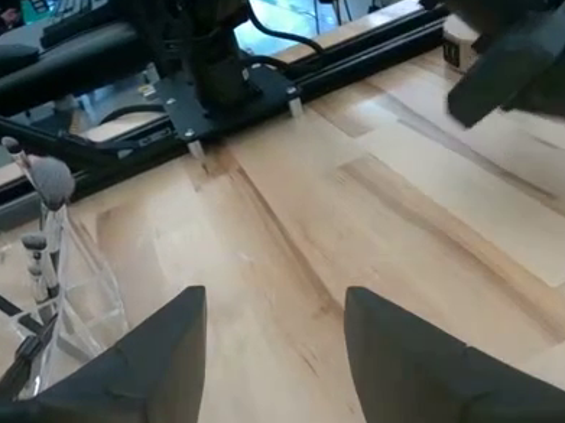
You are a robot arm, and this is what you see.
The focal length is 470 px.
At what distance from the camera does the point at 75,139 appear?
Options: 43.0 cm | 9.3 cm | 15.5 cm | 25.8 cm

43.0 cm

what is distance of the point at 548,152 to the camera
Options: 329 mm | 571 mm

329 mm

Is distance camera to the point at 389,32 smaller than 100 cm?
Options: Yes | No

Yes

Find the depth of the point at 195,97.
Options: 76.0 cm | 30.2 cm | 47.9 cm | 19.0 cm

47.9 cm

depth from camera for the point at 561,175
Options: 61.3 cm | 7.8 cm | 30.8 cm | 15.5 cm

30.8 cm

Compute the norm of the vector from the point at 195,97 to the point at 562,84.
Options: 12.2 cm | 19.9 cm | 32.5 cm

32.5 cm

